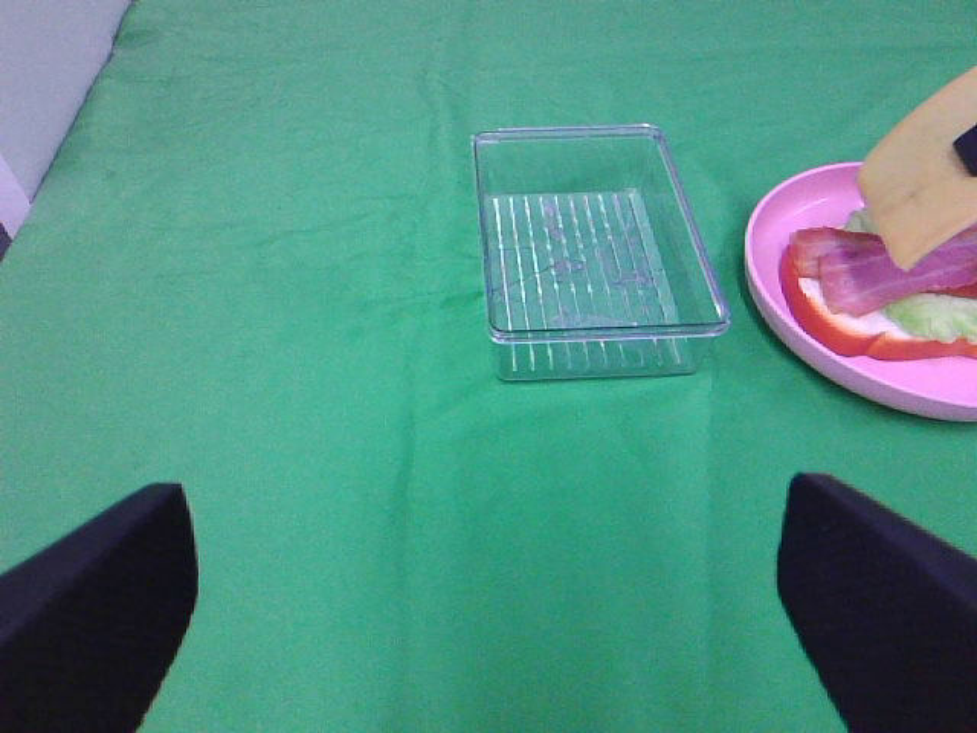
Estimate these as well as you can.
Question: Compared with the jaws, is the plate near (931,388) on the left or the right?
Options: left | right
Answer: right

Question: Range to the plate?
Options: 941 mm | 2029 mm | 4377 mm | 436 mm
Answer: 436 mm

